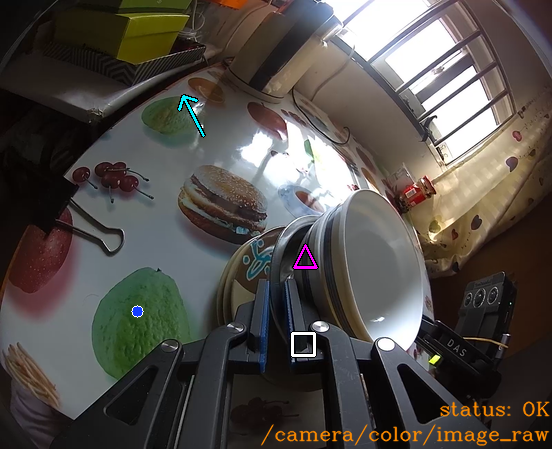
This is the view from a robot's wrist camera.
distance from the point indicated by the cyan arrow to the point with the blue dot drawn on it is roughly 27 cm
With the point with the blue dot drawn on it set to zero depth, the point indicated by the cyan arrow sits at 12 cm.
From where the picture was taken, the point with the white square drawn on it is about 7 cm away.
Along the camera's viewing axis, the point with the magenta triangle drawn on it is 11 cm out.
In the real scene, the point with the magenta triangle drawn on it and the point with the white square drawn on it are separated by 5 cm, point to point.
